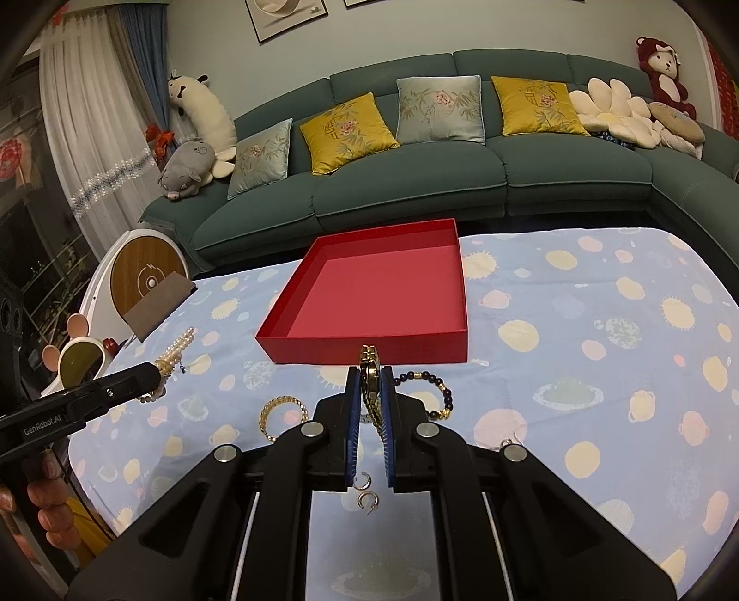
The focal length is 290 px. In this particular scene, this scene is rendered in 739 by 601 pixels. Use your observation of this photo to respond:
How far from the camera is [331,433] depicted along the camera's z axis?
0.08 m

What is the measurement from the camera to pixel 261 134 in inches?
52.08

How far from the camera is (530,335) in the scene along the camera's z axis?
0.895ft

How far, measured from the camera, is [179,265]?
1.19m

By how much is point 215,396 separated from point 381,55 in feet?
5.77

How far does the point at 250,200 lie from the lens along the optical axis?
117.1cm

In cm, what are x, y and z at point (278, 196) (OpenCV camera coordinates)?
(-38.3, -43.5, 110.2)

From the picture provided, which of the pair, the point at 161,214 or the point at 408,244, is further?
the point at 161,214

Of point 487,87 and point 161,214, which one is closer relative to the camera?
point 487,87

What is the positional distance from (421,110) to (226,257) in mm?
1166

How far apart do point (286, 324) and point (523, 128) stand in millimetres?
1248

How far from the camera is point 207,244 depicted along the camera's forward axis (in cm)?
118.8

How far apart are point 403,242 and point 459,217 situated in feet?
1.99

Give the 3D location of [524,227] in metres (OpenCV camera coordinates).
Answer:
(0.631, -0.294, 1.008)

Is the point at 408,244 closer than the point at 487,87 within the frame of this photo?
Yes

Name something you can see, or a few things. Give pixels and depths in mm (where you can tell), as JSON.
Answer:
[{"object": "gold bangle", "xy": [282, 414]}, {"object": "gold watch", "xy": [370, 365], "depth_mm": 119}, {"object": "dark bead bracelet", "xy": [432, 393]}]

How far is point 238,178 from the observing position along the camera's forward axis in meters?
1.35

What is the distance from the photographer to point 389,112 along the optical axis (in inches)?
47.27
